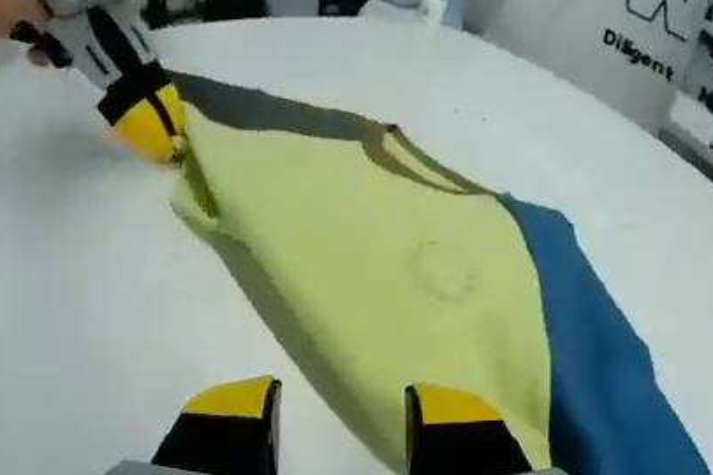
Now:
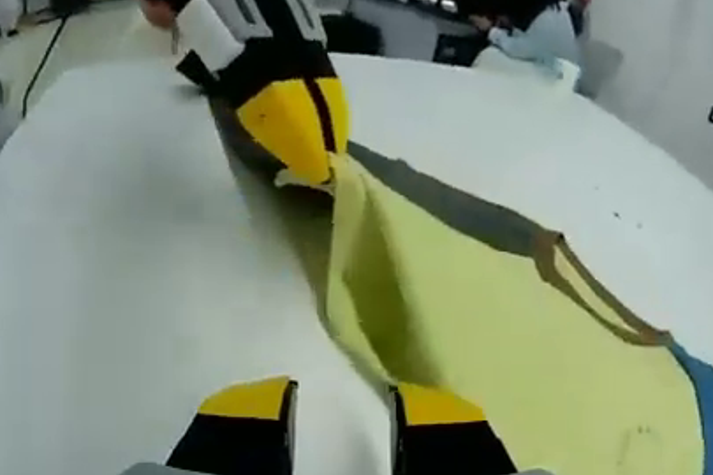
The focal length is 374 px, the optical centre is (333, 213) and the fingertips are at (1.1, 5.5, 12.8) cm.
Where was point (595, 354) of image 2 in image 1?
[419, 212]
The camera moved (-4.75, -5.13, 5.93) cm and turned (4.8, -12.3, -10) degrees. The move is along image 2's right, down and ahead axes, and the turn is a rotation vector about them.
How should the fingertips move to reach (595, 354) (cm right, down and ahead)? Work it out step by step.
Same point in image 1: (419, 212)
Lens distortion: too large to triangulate
Depth by eye ≈ 16.2 cm
Right of the camera ≈ 14.9 cm
Down from the camera ≈ 8.0 cm
Offset = (right, down, depth) − fingertips = (14.9, 8.0, 16.2) − (1.1, 5.5, 12.8) = (13.8, 2.5, 3.4) cm
Between the fingers? no
